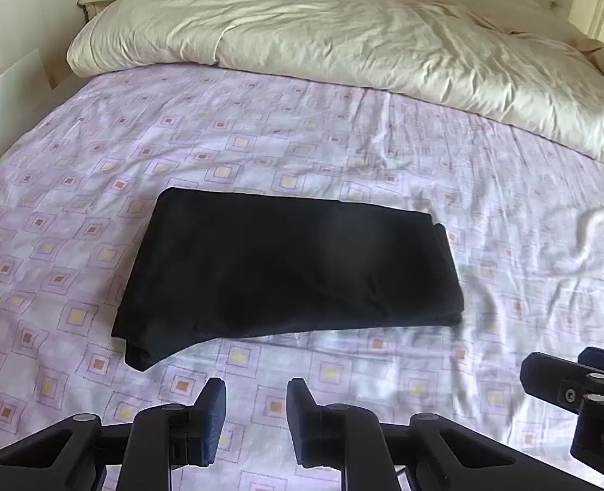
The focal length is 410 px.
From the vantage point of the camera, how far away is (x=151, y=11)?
714 millimetres

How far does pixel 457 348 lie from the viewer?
1.267 ft

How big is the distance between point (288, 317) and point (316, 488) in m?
0.155

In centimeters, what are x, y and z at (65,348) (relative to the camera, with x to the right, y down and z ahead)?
(-23.3, 9.7, 34.1)

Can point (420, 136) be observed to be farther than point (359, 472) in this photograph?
Yes

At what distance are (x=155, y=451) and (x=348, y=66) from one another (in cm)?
74.6

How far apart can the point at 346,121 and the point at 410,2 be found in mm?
780

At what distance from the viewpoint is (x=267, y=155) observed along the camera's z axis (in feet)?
1.848

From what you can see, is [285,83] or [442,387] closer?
[442,387]

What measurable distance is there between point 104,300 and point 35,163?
32.4cm

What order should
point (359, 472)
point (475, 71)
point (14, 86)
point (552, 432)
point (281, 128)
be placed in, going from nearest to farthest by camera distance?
point (359, 472) < point (552, 432) < point (281, 128) < point (475, 71) < point (14, 86)

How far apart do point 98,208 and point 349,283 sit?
325 millimetres

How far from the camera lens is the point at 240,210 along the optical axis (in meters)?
0.449

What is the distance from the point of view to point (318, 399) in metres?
0.346

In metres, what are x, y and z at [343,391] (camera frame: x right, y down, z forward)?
(0.040, 0.132, 0.352)

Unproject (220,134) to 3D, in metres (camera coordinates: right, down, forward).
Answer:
(-0.121, -0.172, 0.594)

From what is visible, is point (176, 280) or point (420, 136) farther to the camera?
point (420, 136)

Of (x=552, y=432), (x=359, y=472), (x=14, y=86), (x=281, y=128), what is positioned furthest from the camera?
(x=14, y=86)

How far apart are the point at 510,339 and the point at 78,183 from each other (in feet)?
1.919

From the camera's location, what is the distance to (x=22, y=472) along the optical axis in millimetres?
54

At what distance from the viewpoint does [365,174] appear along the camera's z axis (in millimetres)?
548

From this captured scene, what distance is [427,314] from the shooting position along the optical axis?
382 millimetres

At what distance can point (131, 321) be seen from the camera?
0.337 m
